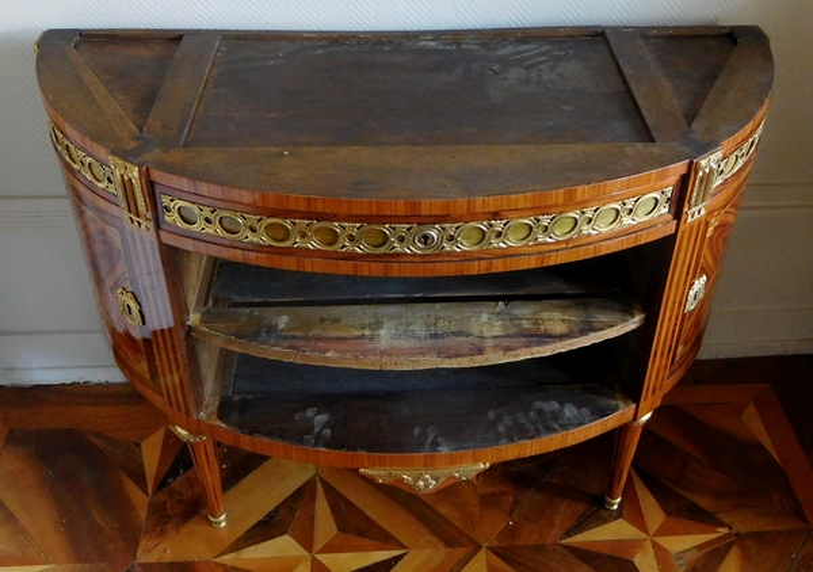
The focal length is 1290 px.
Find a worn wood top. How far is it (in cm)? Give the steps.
Position in the image: (407, 109)
Edges: (49, 109), (764, 103)
Apparent span = √((764 - 49)² + (109 - 103)²) = 715 px
Physical span ≈ 111.2 cm
Distance = focal length · physical span / apparent span = 1290 · 111.2 / 715 = 200.6 cm
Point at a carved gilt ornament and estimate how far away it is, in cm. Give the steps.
Position in the image: (413, 232)
Edges: (165, 220), (670, 208)
Apparent span = √((670 - 165)² + (220 - 208)²) = 505 px
Physical span ≈ 72.7 cm
Distance = focal length · physical span / apparent span = 1290 · 72.7 / 505 = 185.7 cm
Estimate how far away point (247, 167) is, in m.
1.863
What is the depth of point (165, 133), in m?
1.926
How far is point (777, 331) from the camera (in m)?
2.875
